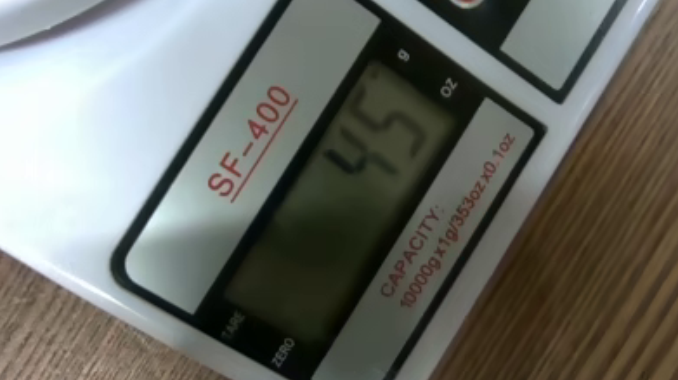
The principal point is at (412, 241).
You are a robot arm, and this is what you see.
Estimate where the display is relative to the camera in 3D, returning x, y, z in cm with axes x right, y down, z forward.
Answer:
(-1.6, -0.1, 10.6)
